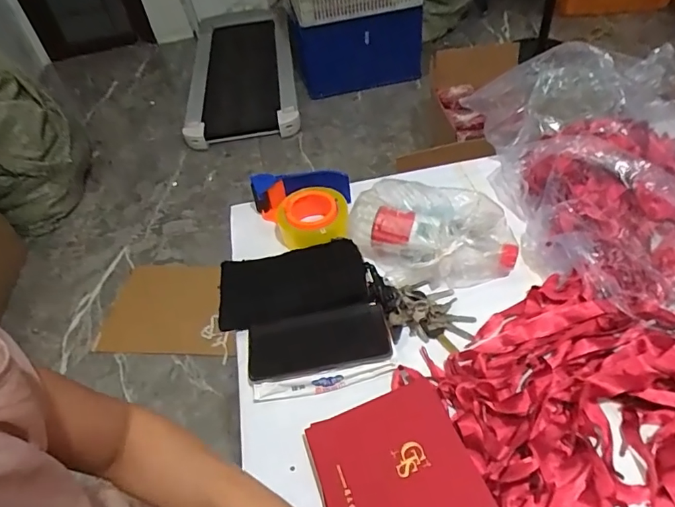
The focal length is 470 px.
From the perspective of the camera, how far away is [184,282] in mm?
1816

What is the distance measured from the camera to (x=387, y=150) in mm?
2247

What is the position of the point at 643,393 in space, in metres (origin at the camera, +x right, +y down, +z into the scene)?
(0.309, 0.141, 0.478)

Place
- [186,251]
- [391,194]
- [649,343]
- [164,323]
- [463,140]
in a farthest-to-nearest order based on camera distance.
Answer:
[186,251] → [164,323] → [463,140] → [391,194] → [649,343]

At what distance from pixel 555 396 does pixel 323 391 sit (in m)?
0.250

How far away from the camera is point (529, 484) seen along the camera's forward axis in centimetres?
44.5

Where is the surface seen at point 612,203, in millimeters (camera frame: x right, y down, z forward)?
(366, -67, 631)

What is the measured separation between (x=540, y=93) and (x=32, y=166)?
2.059 metres

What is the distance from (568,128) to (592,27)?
2.112 metres

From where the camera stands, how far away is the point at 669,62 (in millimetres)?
698

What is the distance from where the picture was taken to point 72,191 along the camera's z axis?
81.10 inches

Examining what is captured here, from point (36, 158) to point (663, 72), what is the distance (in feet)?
7.163

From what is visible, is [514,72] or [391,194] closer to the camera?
[391,194]

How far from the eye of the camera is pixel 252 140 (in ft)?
7.654

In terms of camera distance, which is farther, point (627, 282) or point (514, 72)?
point (514, 72)

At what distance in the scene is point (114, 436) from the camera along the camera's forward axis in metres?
0.389

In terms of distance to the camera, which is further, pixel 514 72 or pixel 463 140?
pixel 463 140

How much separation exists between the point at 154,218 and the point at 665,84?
1.839 m

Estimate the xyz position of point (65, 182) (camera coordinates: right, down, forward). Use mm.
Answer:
(-1175, -306, 2048)

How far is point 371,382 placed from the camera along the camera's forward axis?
545 millimetres

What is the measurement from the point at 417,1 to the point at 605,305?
198.2 centimetres

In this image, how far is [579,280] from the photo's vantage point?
57.6cm

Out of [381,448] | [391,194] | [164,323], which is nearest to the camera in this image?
[381,448]
